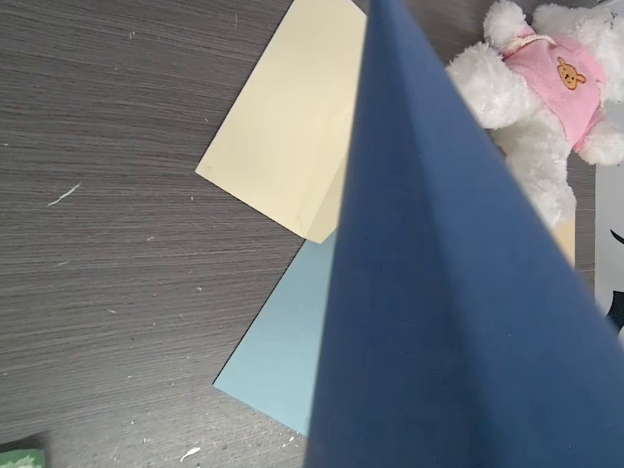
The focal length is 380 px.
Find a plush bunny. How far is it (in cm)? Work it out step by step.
Location: (536, 82)
Endpoints: (506, 0), (613, 164)
Size in the image = sqrt((613 - 506)^2 + (164 - 0)^2) = 196 px
True size ≈ 21.3 cm
Distance from the camera = focal length * true size / size in the image = 380 * 21.3 / 196 = 41.3 cm
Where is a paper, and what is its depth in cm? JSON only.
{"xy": [275, 154], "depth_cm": 34.0}
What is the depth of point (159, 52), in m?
0.295
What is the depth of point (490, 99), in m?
0.349
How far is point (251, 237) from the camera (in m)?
0.332
